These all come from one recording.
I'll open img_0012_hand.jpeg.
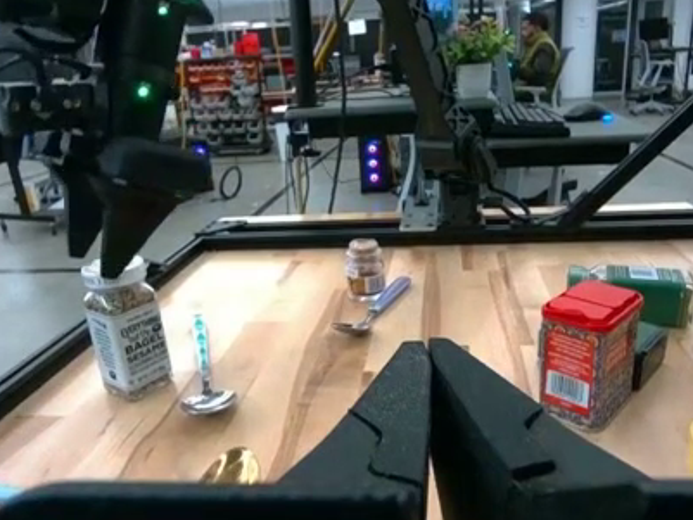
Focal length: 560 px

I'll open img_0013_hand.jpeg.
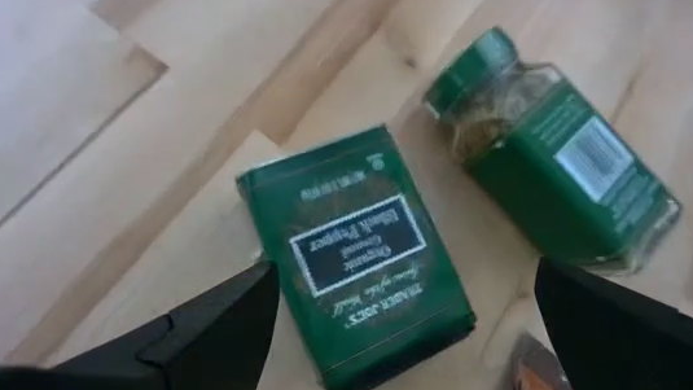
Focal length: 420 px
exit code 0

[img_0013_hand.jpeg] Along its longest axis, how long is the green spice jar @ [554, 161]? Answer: That's around 11 cm.
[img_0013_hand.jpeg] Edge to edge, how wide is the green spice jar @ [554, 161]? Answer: That'd be about 5 cm.
